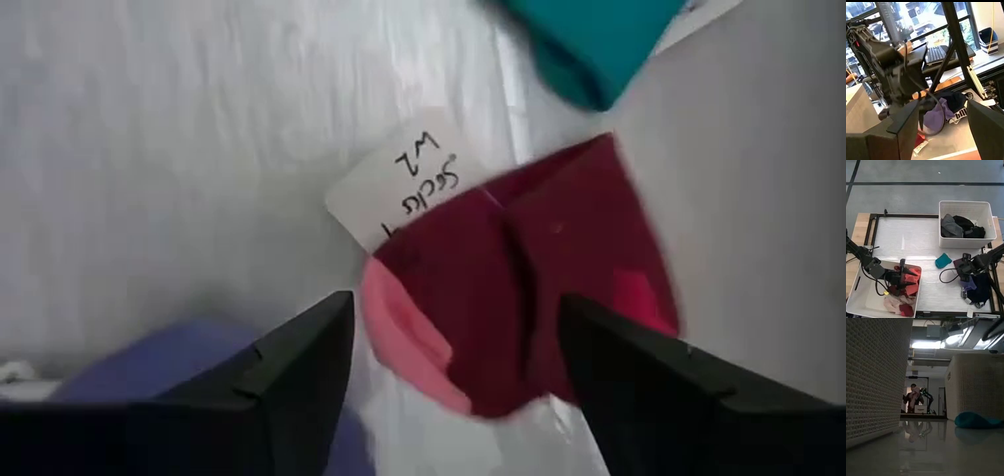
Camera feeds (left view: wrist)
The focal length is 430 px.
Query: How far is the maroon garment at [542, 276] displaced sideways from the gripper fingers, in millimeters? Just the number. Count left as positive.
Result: -30
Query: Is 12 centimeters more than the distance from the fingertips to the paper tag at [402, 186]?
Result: yes
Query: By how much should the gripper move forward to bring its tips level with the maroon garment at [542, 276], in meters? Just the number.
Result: 0.034
